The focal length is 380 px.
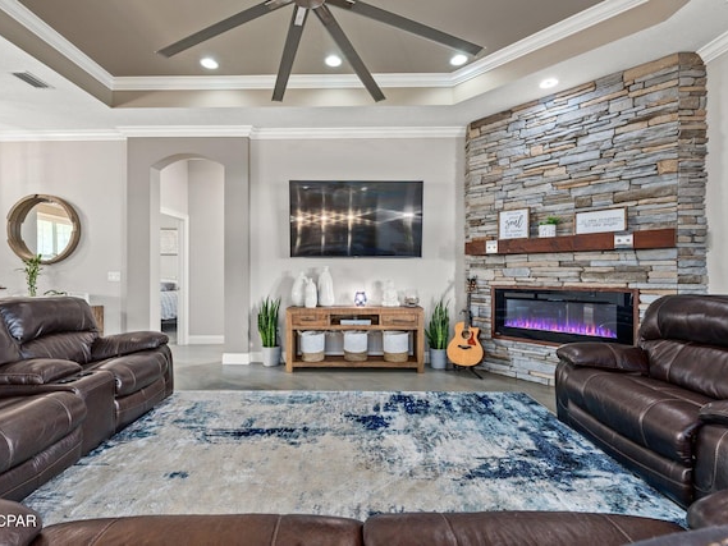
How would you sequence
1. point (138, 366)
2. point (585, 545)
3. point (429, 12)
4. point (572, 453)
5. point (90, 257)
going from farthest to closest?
point (90, 257) > point (429, 12) > point (138, 366) > point (572, 453) > point (585, 545)

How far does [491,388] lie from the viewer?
3.79m

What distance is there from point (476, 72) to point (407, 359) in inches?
126

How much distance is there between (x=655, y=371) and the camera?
2.58m

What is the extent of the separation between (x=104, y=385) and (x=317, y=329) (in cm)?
240

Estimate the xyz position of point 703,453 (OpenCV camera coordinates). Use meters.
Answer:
(1.44, 0.77, 1.66)

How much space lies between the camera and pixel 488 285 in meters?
4.51

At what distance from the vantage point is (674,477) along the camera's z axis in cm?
175

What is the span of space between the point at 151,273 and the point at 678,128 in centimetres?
572

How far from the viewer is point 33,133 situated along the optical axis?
187 inches

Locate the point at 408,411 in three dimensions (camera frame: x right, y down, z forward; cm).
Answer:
(33, 104, 285)

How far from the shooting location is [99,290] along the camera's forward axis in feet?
15.9

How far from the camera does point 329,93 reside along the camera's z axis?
4.12 m

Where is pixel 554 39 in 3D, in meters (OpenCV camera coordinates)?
(1.67, -2.05, 3.38)

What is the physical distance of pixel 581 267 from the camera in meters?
3.84

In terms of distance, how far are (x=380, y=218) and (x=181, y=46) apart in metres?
2.89

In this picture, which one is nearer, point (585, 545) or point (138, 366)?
point (585, 545)

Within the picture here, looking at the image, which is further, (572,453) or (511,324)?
(511,324)

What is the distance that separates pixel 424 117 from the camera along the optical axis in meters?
4.46

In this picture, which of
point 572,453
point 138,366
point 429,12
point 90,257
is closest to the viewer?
point 572,453

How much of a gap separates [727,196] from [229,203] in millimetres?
4892

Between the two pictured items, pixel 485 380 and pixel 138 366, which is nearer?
pixel 138 366

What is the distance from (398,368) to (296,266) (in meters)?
1.81
